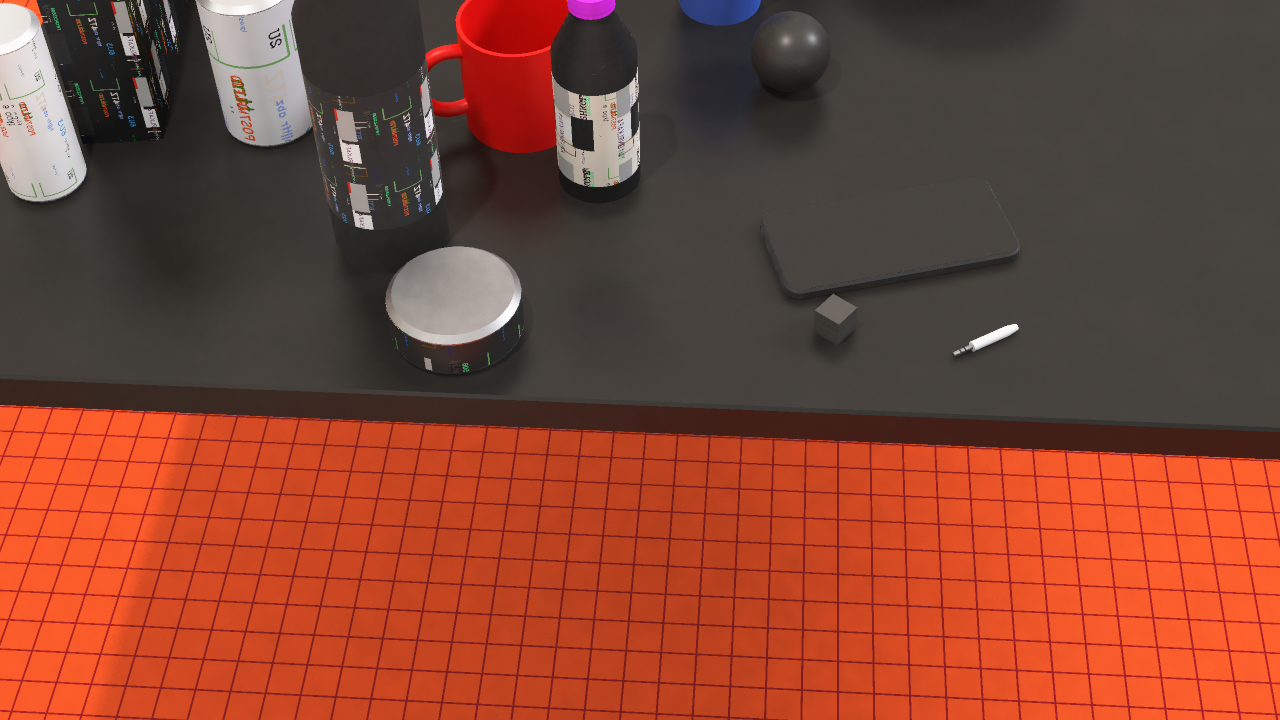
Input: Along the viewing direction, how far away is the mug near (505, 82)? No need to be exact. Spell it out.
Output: One hundred twenty-five centimetres
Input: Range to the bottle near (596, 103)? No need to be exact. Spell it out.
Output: One hundred nineteen centimetres
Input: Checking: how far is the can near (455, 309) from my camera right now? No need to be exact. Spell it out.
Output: One hundred fifteen centimetres
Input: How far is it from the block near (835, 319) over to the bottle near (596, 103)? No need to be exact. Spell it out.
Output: Twenty-one centimetres
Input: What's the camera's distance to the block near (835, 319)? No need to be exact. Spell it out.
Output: One hundred sixteen centimetres
